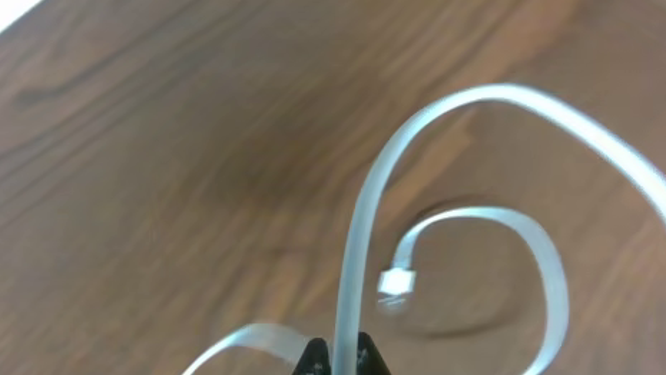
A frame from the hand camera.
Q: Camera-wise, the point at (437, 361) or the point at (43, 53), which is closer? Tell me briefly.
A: That would be the point at (437, 361).
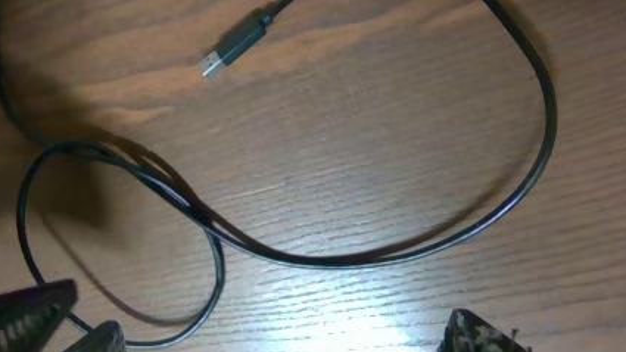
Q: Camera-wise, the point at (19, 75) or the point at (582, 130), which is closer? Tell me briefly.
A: That would be the point at (582, 130).
